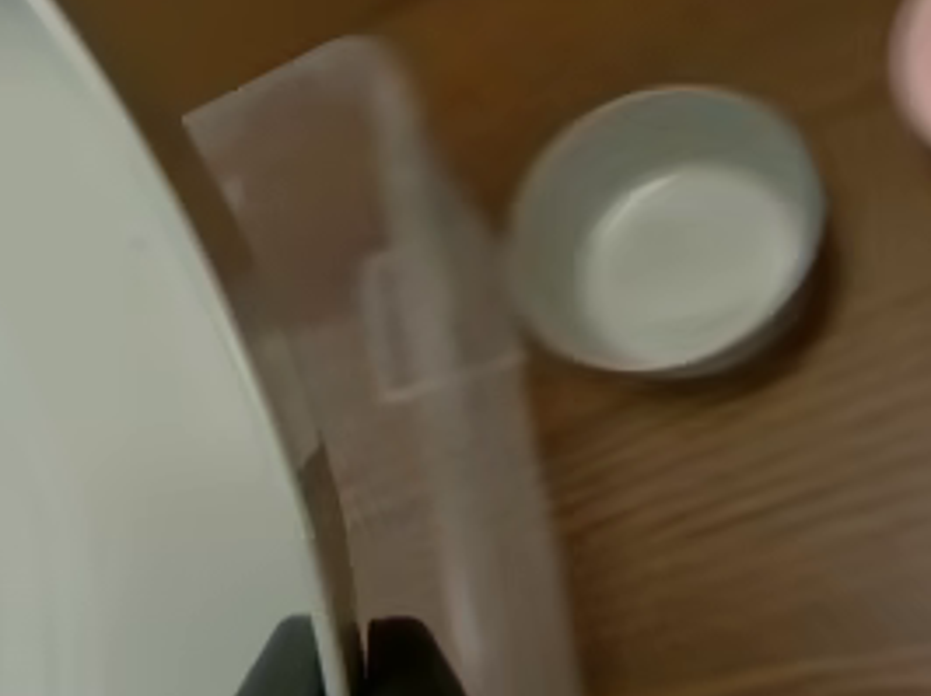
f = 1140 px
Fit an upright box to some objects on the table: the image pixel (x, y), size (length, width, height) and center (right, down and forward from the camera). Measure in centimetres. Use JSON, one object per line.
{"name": "gray bowl", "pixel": [670, 232], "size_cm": [11.5, 11.3, 3.8], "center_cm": [8.2, -4.5, 47.4]}

